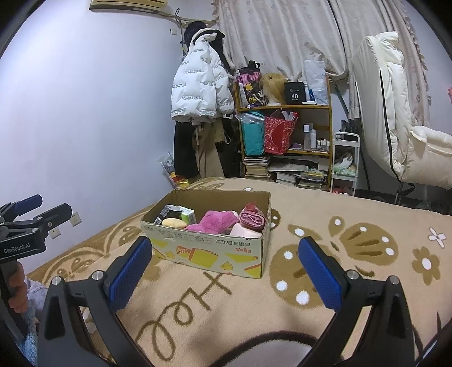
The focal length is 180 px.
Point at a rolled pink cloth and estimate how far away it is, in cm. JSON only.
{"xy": [251, 219], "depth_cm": 28.8}
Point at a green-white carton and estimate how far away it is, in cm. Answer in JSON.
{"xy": [188, 215], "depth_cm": 37.4}
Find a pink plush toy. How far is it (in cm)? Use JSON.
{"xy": [215, 222], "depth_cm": 31.9}
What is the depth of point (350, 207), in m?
0.442
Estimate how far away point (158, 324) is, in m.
0.209
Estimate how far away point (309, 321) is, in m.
0.187
